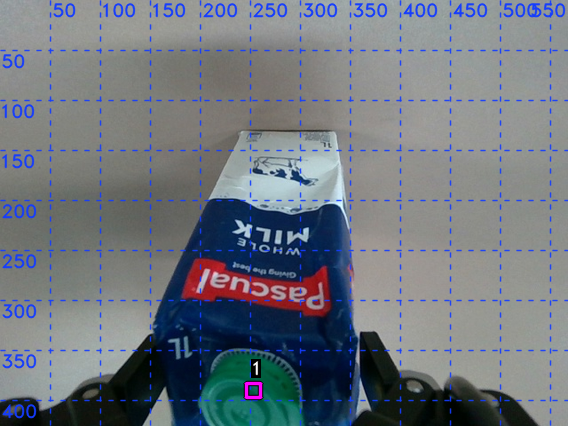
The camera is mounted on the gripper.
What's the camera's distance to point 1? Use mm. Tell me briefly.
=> It's about 104 mm away.
